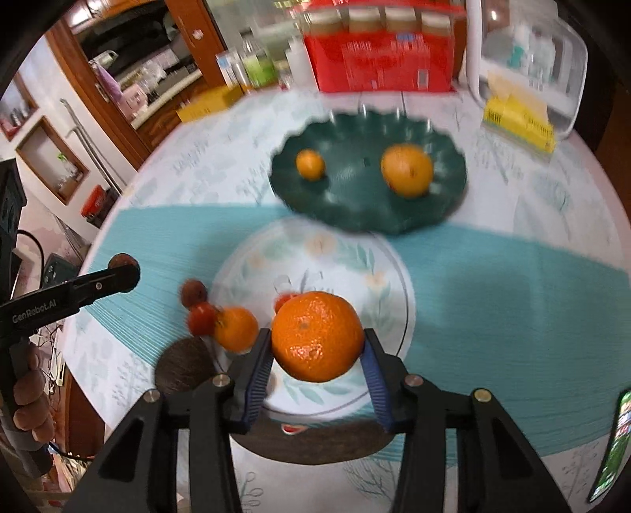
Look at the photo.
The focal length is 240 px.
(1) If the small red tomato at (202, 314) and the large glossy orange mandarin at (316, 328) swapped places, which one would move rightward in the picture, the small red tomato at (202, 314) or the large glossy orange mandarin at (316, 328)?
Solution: the small red tomato
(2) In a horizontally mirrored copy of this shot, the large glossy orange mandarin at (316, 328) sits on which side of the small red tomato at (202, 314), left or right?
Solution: left
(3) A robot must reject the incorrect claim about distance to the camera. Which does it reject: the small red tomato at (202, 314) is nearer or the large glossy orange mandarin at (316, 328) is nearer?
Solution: the small red tomato is nearer
